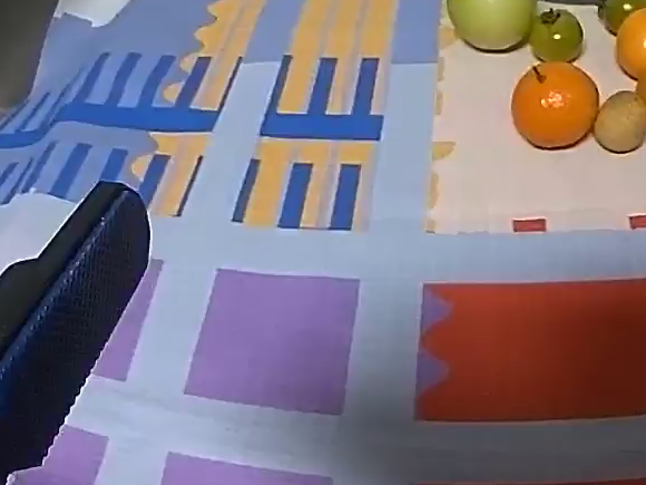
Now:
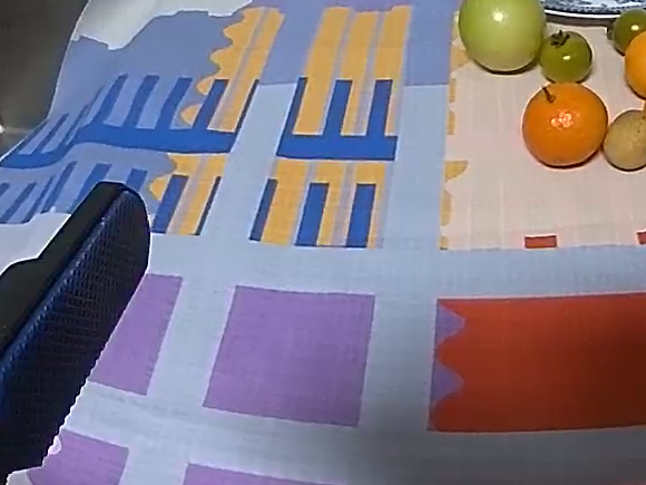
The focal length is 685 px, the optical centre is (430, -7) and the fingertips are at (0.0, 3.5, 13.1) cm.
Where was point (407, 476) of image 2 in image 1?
[392, 467]
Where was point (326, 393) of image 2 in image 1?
[310, 380]
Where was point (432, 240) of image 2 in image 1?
[419, 222]
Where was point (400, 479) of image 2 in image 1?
[385, 470]
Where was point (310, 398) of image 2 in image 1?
[293, 386]
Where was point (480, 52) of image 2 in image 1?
[469, 31]
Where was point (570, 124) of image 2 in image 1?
[560, 105]
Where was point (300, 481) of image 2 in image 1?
[282, 471]
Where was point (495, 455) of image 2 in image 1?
[482, 446]
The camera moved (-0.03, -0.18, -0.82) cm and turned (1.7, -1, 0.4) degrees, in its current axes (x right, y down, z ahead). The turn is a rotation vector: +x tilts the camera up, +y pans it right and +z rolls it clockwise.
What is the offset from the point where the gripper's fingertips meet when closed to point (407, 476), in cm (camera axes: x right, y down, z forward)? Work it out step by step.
In image 1: (392, 467)
Lens distortion: too large to triangulate
Depth by eye ≈ 19.8 cm
Right of the camera ≈ -0.8 cm
Down from the camera ≈ 17.0 cm
Offset = (right, down, depth) - fingertips = (-0.8, 17.0, 19.8) - (0.0, 3.5, 13.1) = (-0.8, 13.5, 6.7) cm
If I closed now, would that point be between the fingertips? no
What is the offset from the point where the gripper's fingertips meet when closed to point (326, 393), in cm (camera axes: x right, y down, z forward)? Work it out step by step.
In image 1: (310, 380)
Lens distortion: too large to triangulate
Depth by eye ≈ 22.9 cm
Right of the camera ≈ -4.0 cm
Down from the camera ≈ 15.3 cm
Offset = (right, down, depth) - fingertips = (-4.0, 15.3, 22.9) - (0.0, 3.5, 13.1) = (-4.0, 11.8, 9.8) cm
If I closed now, would that point be between the fingertips? no
